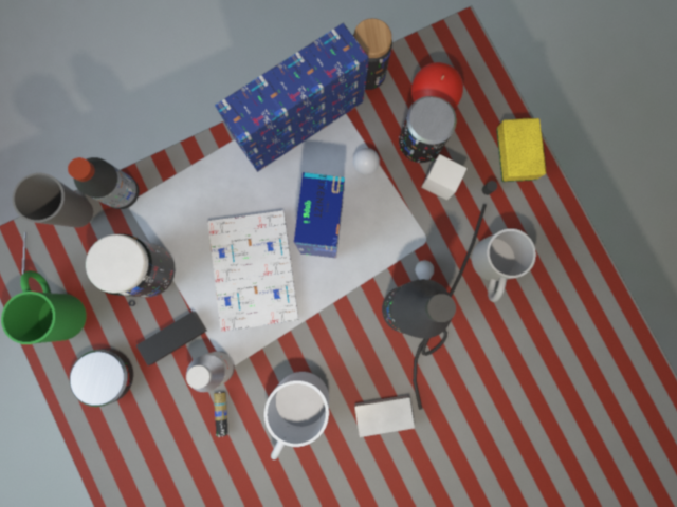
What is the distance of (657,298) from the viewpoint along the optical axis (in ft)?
5.544

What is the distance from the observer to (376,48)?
0.775 meters

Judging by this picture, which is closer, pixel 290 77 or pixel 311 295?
pixel 290 77

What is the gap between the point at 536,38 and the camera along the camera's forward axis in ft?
5.852

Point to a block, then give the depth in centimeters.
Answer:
(443, 177), 82.2 centimeters

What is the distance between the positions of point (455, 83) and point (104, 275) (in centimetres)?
58.7

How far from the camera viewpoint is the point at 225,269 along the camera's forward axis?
0.849m

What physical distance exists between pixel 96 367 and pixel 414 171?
58.1 centimetres

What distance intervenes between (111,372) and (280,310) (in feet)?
0.874

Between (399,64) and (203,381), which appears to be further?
(399,64)

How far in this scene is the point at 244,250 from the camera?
85.2 cm

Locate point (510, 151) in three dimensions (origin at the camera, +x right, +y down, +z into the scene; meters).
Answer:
(0.278, -0.165, 0.850)

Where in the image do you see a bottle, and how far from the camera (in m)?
(104, 182), 0.766 m

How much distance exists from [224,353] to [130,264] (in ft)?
0.674

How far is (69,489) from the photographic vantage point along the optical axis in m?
1.620

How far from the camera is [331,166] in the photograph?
88.4 centimetres

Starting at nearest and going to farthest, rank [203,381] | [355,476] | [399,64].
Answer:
[203,381] → [355,476] → [399,64]

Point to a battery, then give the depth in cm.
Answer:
(220, 414), 82.3 cm

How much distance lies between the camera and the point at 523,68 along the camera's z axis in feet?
5.814

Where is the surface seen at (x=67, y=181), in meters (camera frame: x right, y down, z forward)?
(-0.856, -0.230, 1.722)
